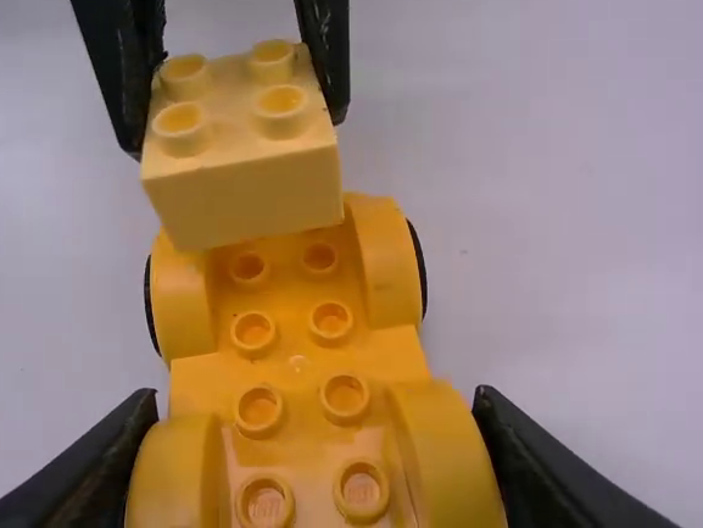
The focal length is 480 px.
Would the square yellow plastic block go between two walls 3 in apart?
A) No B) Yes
B
